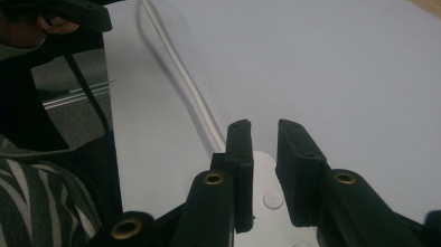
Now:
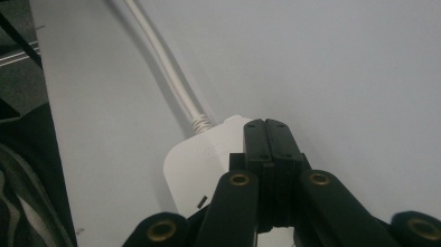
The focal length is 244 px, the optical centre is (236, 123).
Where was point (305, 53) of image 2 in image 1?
[309, 107]
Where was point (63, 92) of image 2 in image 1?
[124, 128]
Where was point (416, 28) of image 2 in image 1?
[400, 91]
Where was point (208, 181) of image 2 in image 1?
hidden
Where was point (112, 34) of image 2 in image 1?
[162, 87]
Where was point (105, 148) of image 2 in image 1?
[152, 171]
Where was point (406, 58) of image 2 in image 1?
[392, 114]
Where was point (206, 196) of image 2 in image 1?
hidden
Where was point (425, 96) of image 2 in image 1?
[408, 145]
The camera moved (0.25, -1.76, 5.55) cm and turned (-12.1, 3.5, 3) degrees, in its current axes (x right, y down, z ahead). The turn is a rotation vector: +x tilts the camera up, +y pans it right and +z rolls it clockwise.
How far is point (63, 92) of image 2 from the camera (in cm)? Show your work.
In image 1: (124, 128)
Lens distortion: small
Corrected for the turn = (124, 128) rotated by (12.1, -3.5, -3) degrees = (102, 82)
Parallax in x = 102 - 63 = 39 px
Pixels from centre = 102 - 236 = -134 px
Depth = (focal length · move right - pixels from centre · move ahead) / parallax = (244 · 0.25 - (-134) · 5.55) / 39 = (61 - (-743.7)) / 39 = 804.7 / 39 = 20.6 cm
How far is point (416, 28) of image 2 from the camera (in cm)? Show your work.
In image 1: (400, 91)
Lens distortion: small
Corrected for the turn = (400, 91) rotated by (12.1, -3.5, -3) degrees = (384, 30)
Parallax in x = 384 - 416 = -32 px
Pixels from centre = 384 - 236 = 148 px
Depth = (focal length · move right - pixels from centre · move ahead) / parallax = (244 · 0.25 - 148 · 5.55) / (-32) = (61 - 821.4) / (-32) = -760.4 / (-32) = 23.8 cm
